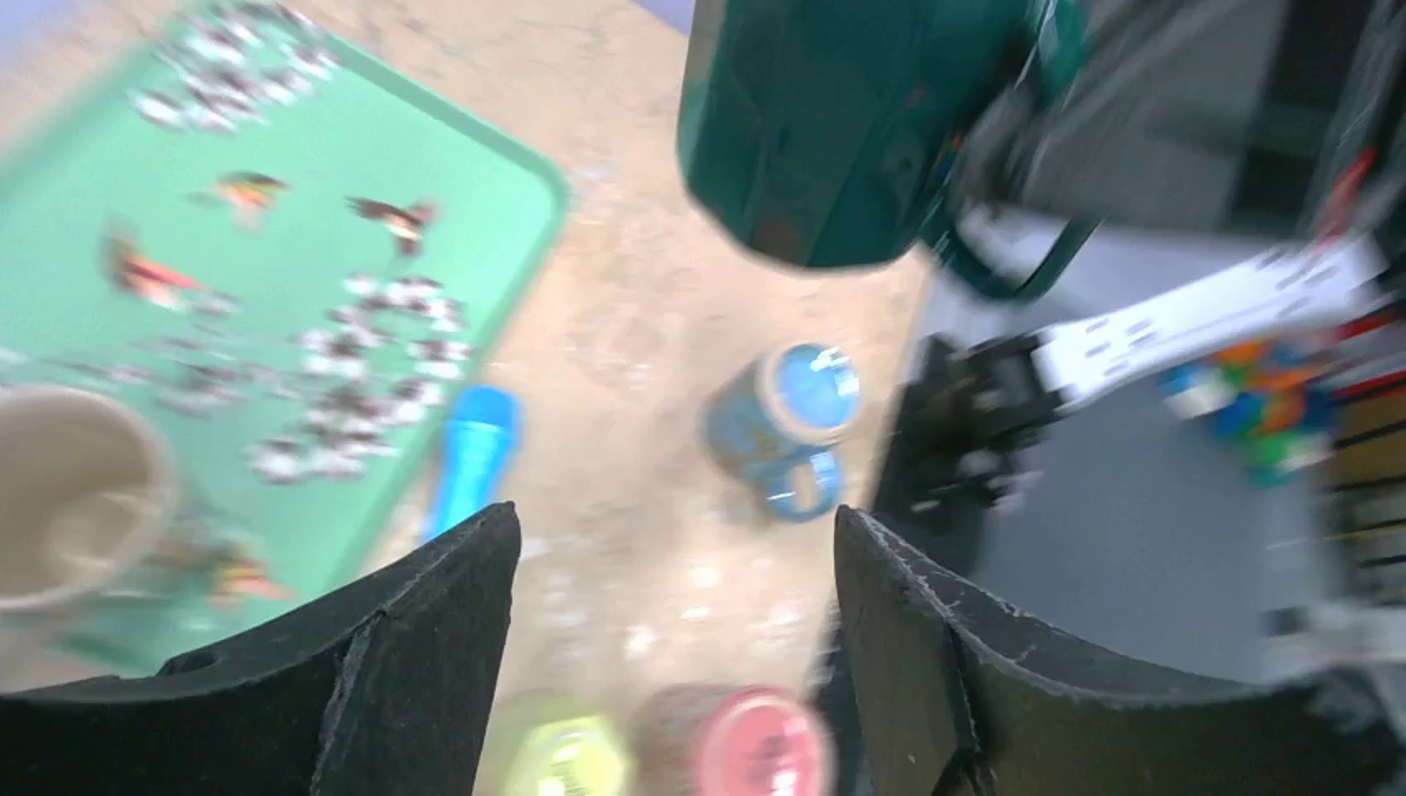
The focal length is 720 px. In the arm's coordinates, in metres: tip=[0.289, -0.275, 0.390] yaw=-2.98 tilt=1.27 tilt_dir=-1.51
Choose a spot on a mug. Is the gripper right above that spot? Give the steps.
Mug: at (783, 410)
Spot straight below the gripper: (520, 655)
Offset right in the image ≈ 0.150 m
Offset up in the image ≈ 0.155 m
Image right, in the arm's axes = (cos(yaw), sin(yaw)) = (cos(-2.98), sin(-2.98)) = (-0.987, -0.161)
Image up, in the arm's axes = (-sin(yaw), cos(yaw)) = (0.161, -0.987)
Move = offset right · image right + offset up · image up = 0.150 · (-0.987, -0.161) + 0.155 · (0.161, -0.987) = (-0.123, -0.177) m
Goal = tip + move = (0.289, -0.275) + (-0.123, -0.177) = (0.166, -0.452) m
Distance to move = √((-0.123)² + (-0.177)²) = 0.216 m
Lined up (within 0.02 m)? 0.216 ≥ 0.02, so no
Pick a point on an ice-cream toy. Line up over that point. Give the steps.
Ice-cream toy: at (481, 430)
Spot straight below the gripper: (520, 655)
Offset right in the image ≈ -0.043 m
Offset up in the image ≈ 0.134 m
Image right, in the arm's axes = (cos(yaw), sin(yaw)) = (cos(-2.98), sin(-2.98)) = (-0.987, -0.161)
Image up, in the arm's axes = (-sin(yaw), cos(yaw)) = (0.161, -0.987)
Move = offset right · image right + offset up · image up = -0.043 · (-0.987, -0.161) + 0.134 · (0.161, -0.987) = (0.064, -0.125) m
Goal = tip + move = (0.289, -0.275) + (0.064, -0.125) = (0.353, -0.400) m
Distance to move = √(0.064² + (-0.125)²) = 0.140 m
Lined up already (within 0.02 m)? 0.140 ≥ 0.02, so no
